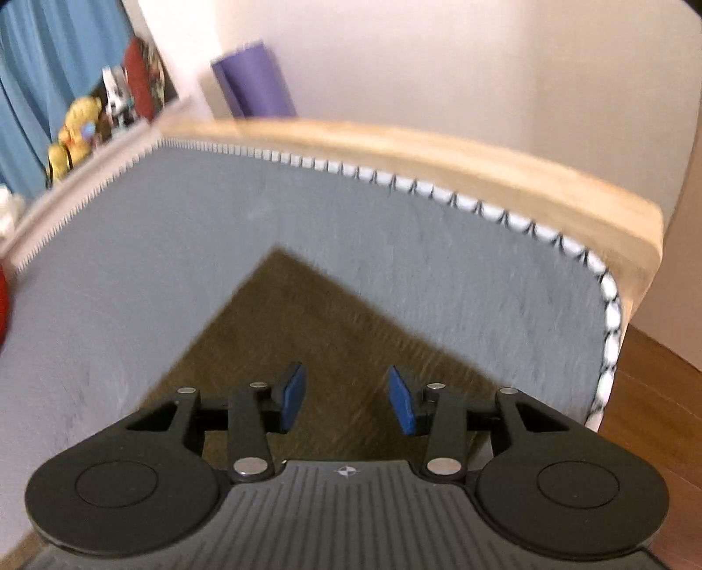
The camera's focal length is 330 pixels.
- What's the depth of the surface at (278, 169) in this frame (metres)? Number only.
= 0.521
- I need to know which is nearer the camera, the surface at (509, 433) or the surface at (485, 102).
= surface at (509, 433)
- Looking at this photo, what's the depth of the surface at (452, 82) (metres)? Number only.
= 0.592
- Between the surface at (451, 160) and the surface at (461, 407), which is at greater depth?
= surface at (451, 160)
